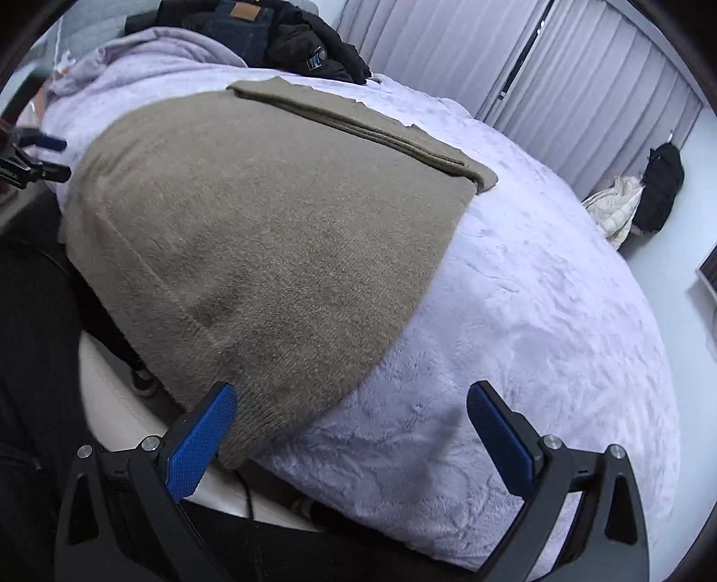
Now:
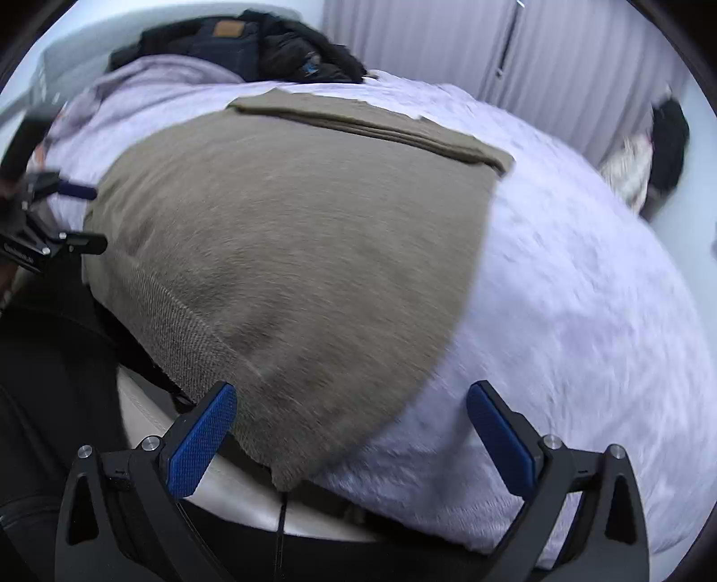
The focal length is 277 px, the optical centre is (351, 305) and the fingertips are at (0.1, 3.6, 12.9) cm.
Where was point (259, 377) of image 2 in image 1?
[216, 349]
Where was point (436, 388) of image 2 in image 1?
[383, 376]
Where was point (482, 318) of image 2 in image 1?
[435, 316]
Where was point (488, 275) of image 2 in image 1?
[448, 277]
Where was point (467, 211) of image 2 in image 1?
[437, 217]
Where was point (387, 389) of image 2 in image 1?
[334, 371]
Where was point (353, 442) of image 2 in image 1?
[296, 420]
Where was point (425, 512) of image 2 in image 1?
[365, 503]
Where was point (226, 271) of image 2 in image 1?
[199, 243]
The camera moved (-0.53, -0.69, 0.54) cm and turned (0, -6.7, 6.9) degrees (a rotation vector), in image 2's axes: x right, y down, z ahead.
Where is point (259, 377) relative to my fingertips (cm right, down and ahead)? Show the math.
Match in image 1: (216, 349)
Lens distortion: small
Corrected for the turn = (216, 349) rotated by (0, 6.7, -6.9) degrees = (260, 360)
Shift in y = 360 - 377 = -17 px
Pixels from centre = 360 - 305 = 55 px
Depth = (focal length * move down - pixels from centre * move ahead) / shift = (277 * (-0.69) - 55 * 0.54) / (-17) = (-191.13 - 29.7) / (-17) = -220.83 / (-17) = 13.0 cm
Right of the camera: about -4.6 cm
Down from the camera: about 3.6 cm
From the fingertips = (right, down, depth) - fingertips = (-4.6, 3.6, 13.0) - (0.1, 3.6, 12.9) = (-4.7, 0.0, 0.1) cm
Is that point where the fingertips would close? maybe
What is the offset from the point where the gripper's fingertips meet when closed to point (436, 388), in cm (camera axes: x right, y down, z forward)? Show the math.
Match in image 1: (383, 376)
Lens distortion: too large to triangulate
Estimated depth: about 11.4 cm
Right of the camera: about 3.8 cm
Down from the camera: about 3.6 cm
From the fingertips = (right, down, depth) - fingertips = (3.8, 3.6, 11.4) - (0.1, 3.6, 12.9) = (3.7, 0.0, -1.5) cm
Is that point where the fingertips would close? maybe
